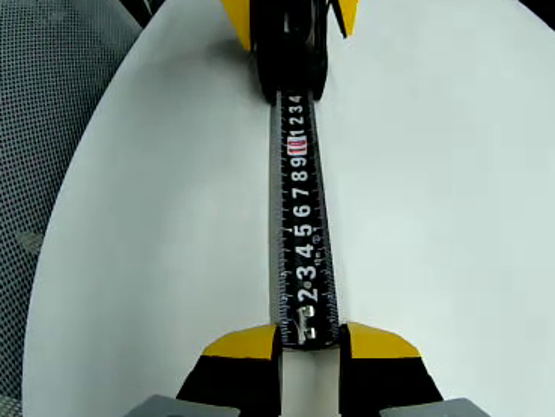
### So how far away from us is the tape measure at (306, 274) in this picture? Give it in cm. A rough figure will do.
13 cm.

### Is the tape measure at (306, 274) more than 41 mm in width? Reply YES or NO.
NO.

